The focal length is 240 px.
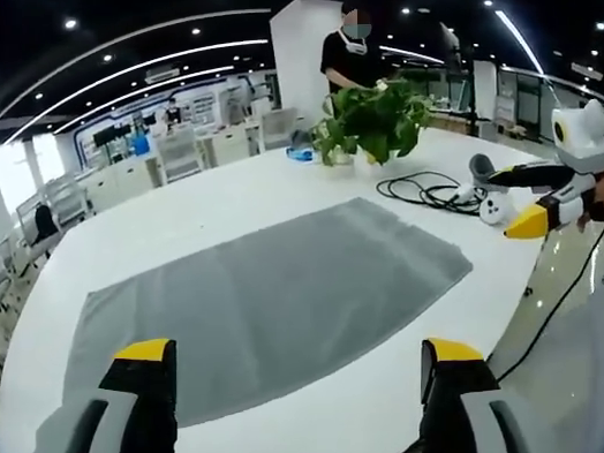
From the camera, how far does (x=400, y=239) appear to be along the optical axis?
0.438m

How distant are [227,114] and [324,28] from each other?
6.006 feet

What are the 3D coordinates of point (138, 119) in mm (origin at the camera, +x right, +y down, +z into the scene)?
(-4023, -2655, 4607)

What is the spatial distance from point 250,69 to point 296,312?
700.8 cm

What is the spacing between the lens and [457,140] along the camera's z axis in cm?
118.7

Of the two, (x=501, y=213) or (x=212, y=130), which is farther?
(x=212, y=130)

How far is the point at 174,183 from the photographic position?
999mm

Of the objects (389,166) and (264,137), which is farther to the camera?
(264,137)

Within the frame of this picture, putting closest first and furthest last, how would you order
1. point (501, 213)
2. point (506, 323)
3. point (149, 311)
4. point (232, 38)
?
point (506, 323) < point (149, 311) < point (501, 213) < point (232, 38)

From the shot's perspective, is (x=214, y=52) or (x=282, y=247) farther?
(x=214, y=52)

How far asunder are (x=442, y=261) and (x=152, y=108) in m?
6.578

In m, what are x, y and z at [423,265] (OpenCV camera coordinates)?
(0.201, 0.064, 0.366)

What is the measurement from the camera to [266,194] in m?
0.708

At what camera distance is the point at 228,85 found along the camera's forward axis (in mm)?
5470

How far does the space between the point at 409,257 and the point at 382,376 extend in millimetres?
223

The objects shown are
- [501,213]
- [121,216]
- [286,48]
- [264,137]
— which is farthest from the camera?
[286,48]

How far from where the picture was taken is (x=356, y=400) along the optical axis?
0.203 m

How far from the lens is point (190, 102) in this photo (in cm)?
513.9

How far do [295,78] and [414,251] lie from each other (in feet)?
11.782

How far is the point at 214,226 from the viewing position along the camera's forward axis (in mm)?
577

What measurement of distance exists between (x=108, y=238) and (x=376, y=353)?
825 millimetres

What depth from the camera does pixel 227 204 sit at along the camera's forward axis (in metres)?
0.686

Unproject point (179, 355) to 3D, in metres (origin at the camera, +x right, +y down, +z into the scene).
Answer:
(-0.169, 0.174, 0.269)
